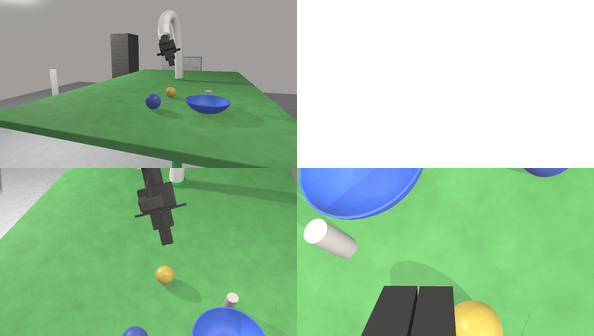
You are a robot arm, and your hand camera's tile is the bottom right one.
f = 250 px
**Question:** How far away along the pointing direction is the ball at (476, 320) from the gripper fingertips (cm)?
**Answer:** The ball at (476, 320): 8.9 cm.

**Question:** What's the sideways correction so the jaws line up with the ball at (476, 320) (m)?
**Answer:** It comes to 0.039 m to the right.

